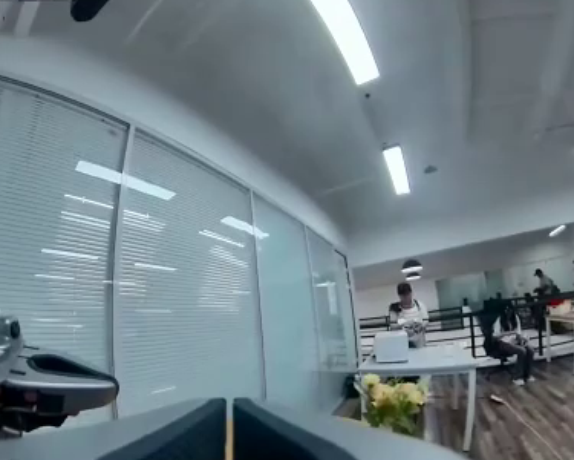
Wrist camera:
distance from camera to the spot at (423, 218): 4.40 m
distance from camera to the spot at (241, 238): 1.72 m
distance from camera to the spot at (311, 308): 2.50 m
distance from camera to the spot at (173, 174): 1.33 m
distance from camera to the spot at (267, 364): 1.54 m
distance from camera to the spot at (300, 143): 3.43 m
